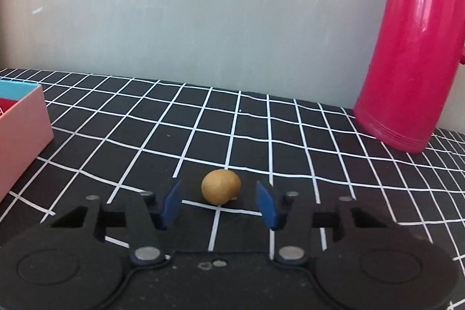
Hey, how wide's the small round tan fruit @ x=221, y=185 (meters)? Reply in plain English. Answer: The small round tan fruit @ x=221, y=185 measures 0.028 m across.
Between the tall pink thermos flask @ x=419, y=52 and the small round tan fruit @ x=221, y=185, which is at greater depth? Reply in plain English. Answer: Ranking the tall pink thermos flask @ x=419, y=52 and the small round tan fruit @ x=221, y=185 by depth, the farther comes out as the tall pink thermos flask.
